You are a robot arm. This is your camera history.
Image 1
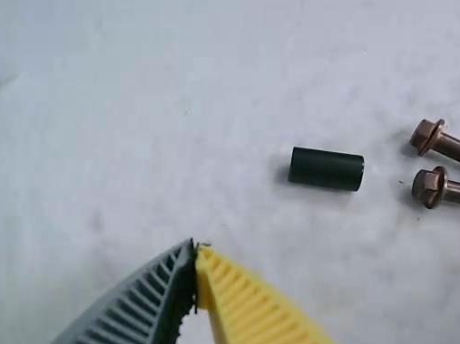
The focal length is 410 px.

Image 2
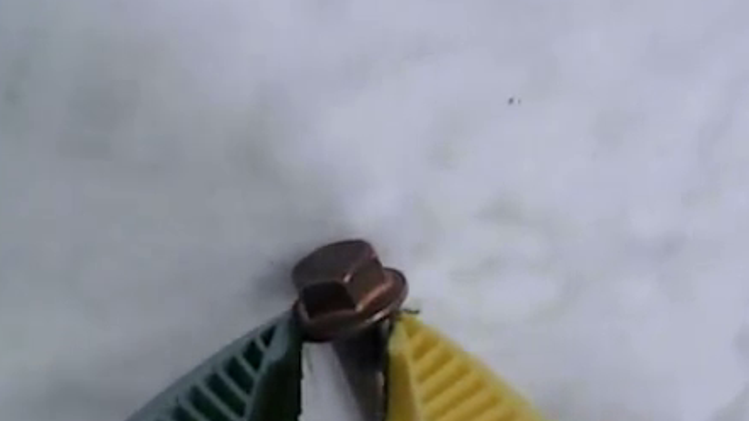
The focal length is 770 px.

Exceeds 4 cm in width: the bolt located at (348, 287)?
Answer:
no
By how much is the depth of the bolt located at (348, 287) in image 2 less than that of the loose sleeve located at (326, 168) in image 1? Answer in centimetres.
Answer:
7.1
